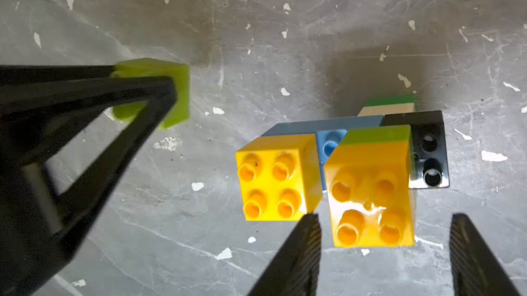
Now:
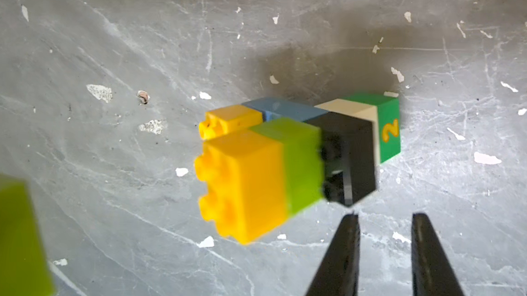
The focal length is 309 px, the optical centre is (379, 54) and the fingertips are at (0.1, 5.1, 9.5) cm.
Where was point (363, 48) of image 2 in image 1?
[370, 57]
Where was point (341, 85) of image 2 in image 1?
[350, 93]
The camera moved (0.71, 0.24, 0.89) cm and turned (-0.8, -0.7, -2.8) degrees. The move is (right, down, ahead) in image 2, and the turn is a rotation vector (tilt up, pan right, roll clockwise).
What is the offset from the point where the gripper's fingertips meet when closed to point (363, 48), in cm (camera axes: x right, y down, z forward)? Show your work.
In image 1: (370, 57)
Lens distortion: small
Corrected for the turn = (370, 57) rotated by (0.8, 0.7, 2.8) degrees = (374, 52)
Disparity in x = 374 − 363 = 11 px
Pixels from centre = 374 − 379 = -5 px
Depth = (focal length × move right − pixels from centre × move ahead) ÷ disparity = (309 × 0.71 − (-5) × 0.89) ÷ 11 = (219.39 − (-4.45)) ÷ 11 = 223.84 ÷ 11 = 20.3 cm
Right of the camera = (x − centre x) × depth ÷ focal length = (363 − 379) × 20.3 ÷ 309 = -1.1 cm
Down from the camera = (y − centre y) × depth ÷ focal length = (48 − 54) × 20.3 ÷ 309 = -0.4 cm
Offset = (right, down, depth) − fingertips = (-1.1, -0.4, 20.3) − (0.1, 5.1, 9.5) = (-1.2, -5.5, 10.8) cm
Between the fingers? no
